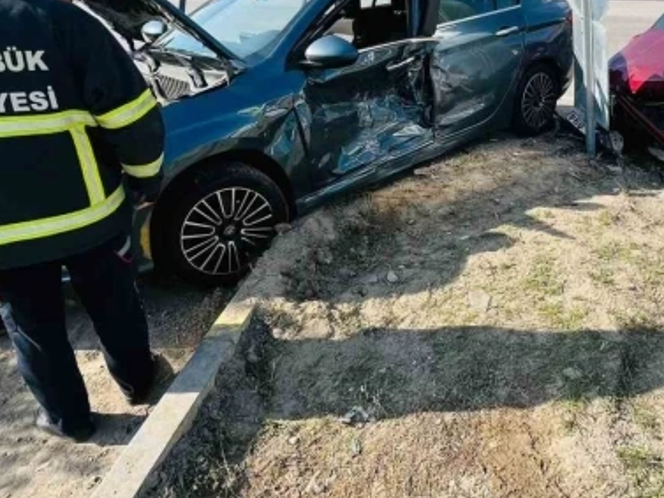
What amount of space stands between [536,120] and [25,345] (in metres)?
4.11

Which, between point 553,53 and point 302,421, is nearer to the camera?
point 302,421

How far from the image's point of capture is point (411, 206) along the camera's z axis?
3981 millimetres

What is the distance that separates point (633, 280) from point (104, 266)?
2488mm

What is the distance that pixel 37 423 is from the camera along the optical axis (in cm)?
274

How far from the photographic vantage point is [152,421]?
2367mm

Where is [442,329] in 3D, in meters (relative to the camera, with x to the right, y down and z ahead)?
(0.54, 0.38, 2.83)

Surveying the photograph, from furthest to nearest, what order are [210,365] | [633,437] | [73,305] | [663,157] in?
[663,157], [73,305], [210,365], [633,437]

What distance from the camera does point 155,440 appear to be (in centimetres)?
228

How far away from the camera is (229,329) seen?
2.77 meters

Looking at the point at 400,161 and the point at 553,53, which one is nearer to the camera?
the point at 400,161

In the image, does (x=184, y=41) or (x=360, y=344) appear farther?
(x=184, y=41)

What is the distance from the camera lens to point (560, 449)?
2.17 metres

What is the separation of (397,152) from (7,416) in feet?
8.01

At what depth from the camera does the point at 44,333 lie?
242 centimetres

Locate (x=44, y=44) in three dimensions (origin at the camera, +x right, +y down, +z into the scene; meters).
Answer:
(-0.84, -0.62, 1.90)

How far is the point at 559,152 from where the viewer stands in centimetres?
464

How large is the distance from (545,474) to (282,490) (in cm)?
90

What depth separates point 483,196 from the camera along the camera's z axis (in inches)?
159

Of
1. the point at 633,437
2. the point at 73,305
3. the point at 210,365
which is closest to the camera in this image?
the point at 633,437

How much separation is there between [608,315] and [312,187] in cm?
179

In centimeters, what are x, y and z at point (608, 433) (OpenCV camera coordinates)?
(105, 70, 220)

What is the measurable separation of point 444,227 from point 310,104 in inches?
44.7
